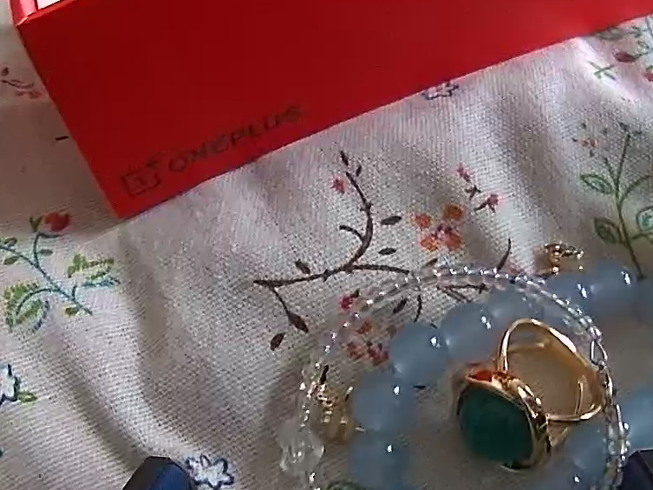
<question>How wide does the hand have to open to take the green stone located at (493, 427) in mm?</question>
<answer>15 millimetres</answer>
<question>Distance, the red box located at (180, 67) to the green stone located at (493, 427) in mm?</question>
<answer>86 millimetres</answer>
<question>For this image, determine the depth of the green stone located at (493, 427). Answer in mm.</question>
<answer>111 millimetres</answer>
